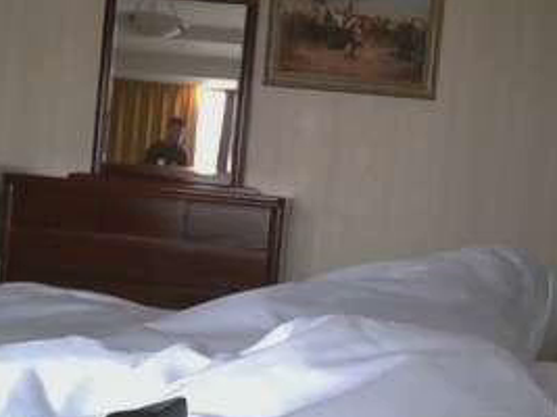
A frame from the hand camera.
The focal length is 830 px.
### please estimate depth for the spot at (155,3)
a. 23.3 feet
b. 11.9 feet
b.

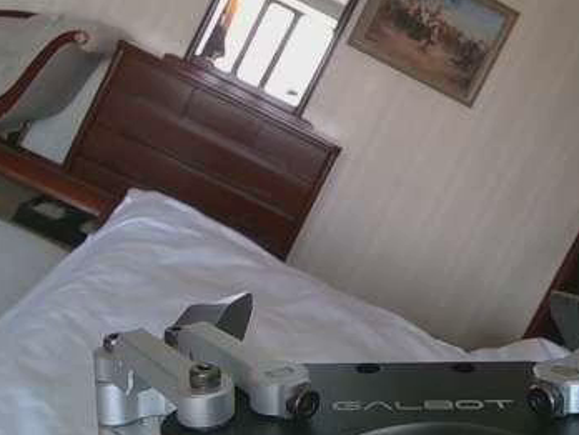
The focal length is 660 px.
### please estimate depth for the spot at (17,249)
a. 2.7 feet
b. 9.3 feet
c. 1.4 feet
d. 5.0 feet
d.

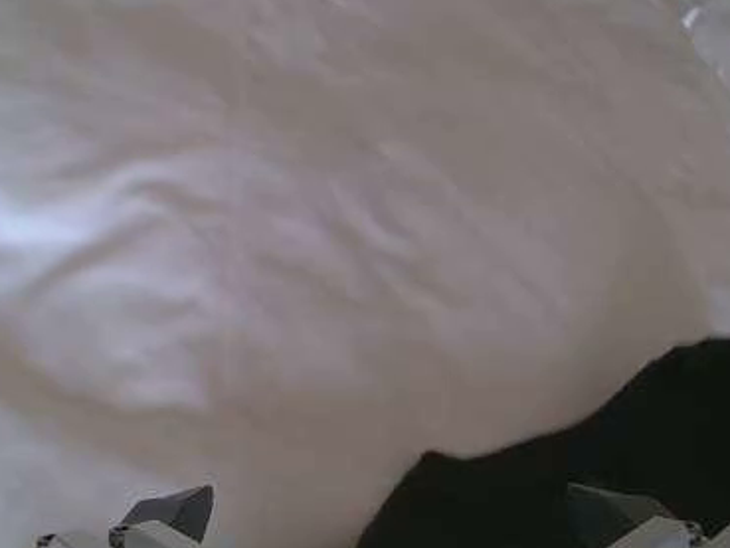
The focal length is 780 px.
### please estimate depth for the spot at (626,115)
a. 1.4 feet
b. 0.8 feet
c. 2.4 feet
c.

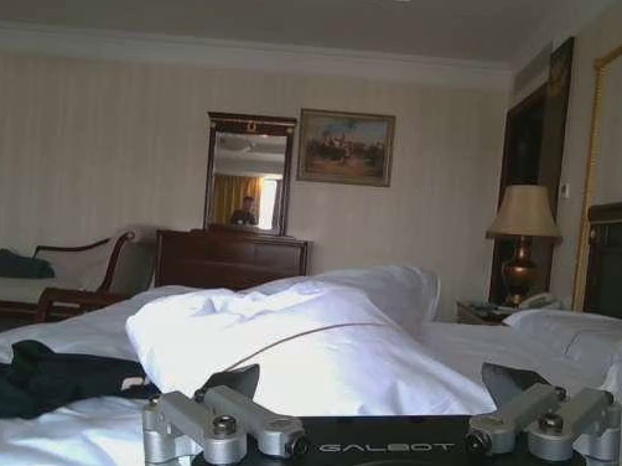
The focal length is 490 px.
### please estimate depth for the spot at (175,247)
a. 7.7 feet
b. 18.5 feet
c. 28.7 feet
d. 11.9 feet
d.

